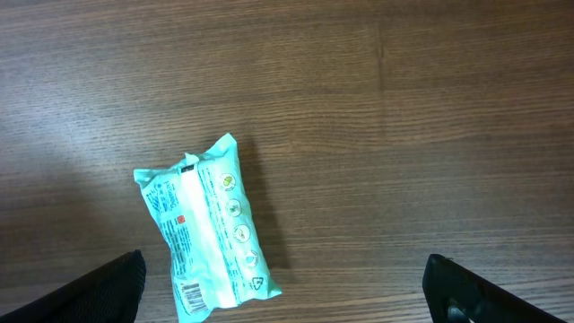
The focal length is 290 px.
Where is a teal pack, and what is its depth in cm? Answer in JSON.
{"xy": [192, 192], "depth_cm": 20.6}
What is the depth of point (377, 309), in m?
0.232
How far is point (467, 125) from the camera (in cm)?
23.1
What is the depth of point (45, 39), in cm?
24.0
